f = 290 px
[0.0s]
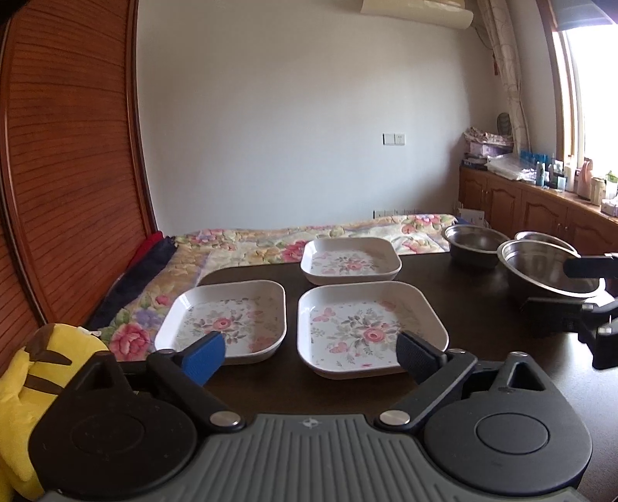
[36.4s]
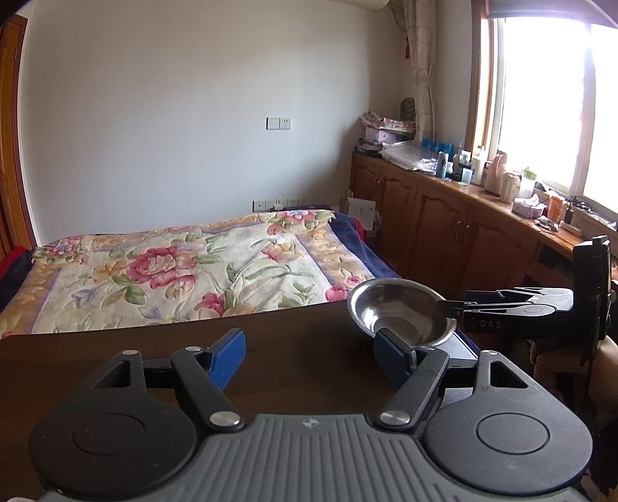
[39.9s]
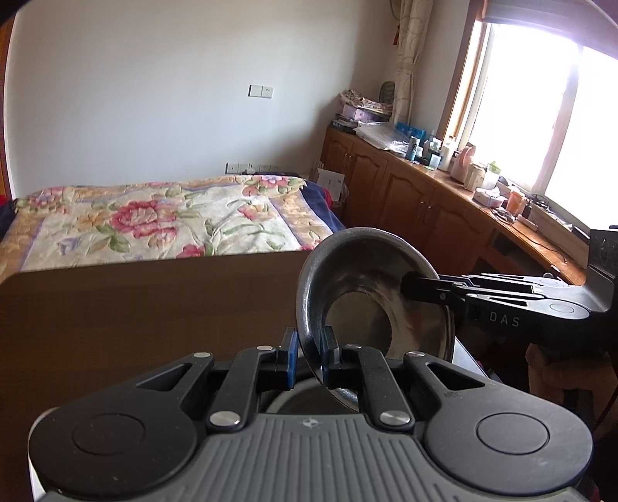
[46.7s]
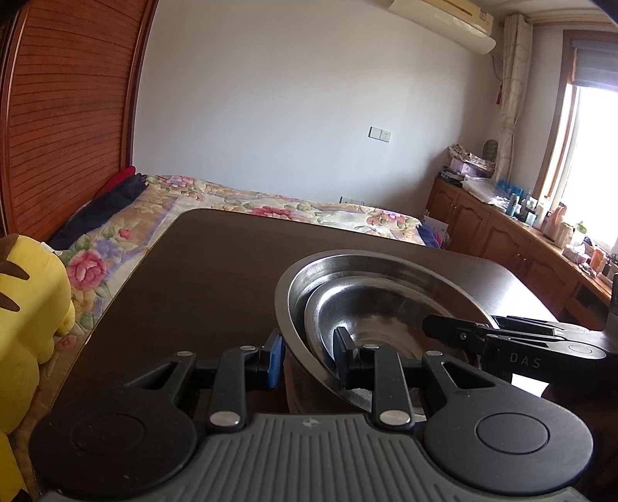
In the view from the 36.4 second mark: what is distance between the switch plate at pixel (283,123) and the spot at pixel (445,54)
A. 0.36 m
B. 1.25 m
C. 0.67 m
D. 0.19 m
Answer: B
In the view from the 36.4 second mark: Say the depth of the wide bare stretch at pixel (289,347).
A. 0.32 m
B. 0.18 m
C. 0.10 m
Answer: A
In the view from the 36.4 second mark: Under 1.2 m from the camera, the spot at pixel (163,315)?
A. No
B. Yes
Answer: B
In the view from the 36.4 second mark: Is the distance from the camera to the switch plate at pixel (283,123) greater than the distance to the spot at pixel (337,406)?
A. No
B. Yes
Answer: B
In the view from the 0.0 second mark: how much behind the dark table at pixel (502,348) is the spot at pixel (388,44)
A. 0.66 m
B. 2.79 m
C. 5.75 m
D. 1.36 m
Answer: D
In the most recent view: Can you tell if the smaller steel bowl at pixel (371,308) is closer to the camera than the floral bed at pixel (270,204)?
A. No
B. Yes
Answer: B
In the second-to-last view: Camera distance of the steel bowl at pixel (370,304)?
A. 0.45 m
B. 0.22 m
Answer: B
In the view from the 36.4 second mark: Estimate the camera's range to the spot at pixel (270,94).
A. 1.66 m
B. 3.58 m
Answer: A
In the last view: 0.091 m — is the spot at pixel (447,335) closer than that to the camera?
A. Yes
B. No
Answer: B
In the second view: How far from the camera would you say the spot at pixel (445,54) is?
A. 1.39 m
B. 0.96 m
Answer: A
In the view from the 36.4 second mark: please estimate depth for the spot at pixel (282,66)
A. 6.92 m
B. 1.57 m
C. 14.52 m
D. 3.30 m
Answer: B
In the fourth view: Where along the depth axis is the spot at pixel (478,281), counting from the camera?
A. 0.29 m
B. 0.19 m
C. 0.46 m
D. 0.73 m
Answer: C
